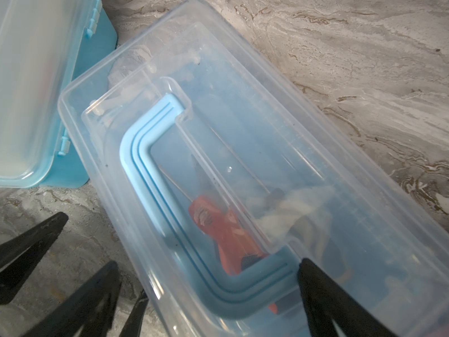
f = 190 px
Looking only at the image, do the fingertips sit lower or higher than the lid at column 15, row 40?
lower
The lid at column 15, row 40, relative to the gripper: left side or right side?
left
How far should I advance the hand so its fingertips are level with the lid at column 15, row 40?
14.5 centimetres
